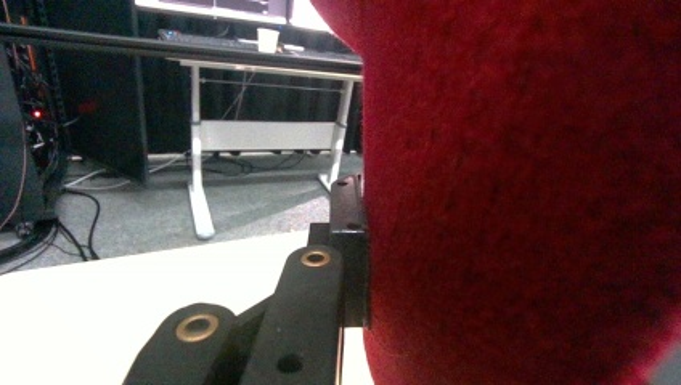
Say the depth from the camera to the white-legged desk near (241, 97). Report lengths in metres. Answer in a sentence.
The estimated depth of the white-legged desk near (241, 97) from the camera is 1.83 m.

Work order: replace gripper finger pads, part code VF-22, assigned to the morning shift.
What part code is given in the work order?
VF-22

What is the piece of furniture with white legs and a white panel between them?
It is a desk.

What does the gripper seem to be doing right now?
It seems to be gripping or reaching for a soft, fuzzy red item above a white surface.

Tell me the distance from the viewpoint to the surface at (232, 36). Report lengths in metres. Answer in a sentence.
The depth at the surface at (232, 36) is 1.54 m.

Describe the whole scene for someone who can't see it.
A fuzzy red item fills the right side of the view, with black gripper parts beside it over a bright white surface. Behind them is a room with grey carpet, loose cables, and a white-legged desk with monitors on it in front of dark curtains. Dark equipment with a small red light stands at the left edge.

